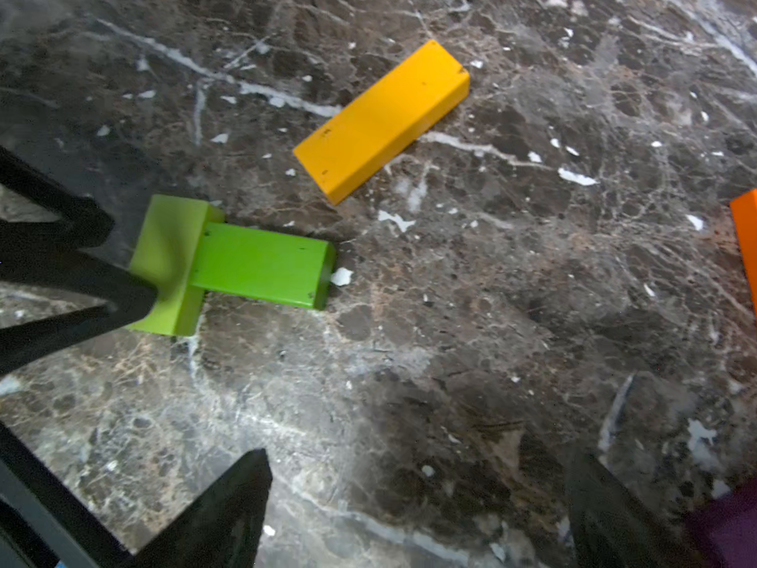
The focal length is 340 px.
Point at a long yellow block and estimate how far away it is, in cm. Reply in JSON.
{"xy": [366, 135], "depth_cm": 16.4}
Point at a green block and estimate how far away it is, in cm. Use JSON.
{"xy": [252, 263], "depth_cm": 15.4}
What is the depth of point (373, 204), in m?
0.173
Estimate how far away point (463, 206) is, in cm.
17.0
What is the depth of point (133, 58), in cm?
20.0
